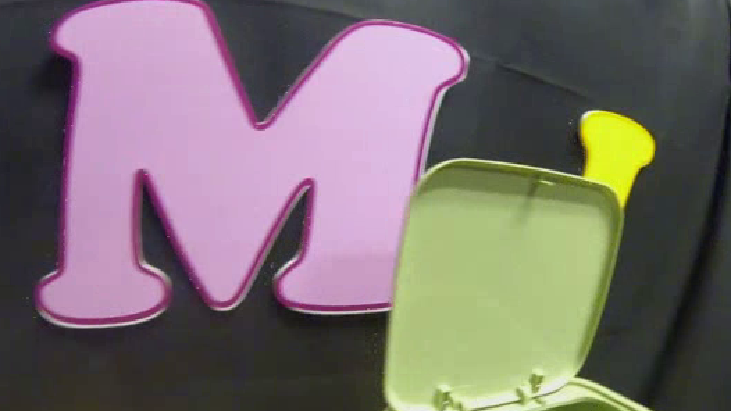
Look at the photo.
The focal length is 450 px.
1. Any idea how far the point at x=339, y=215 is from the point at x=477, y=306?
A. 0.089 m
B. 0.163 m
B
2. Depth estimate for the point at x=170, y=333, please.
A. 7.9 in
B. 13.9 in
B
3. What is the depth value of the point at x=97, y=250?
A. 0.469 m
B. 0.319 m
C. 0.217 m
B
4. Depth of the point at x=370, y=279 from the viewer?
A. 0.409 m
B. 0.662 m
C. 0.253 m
A
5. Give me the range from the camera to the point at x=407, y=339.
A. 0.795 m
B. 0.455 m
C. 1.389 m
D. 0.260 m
D
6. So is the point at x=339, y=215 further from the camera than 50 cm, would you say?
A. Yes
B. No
B
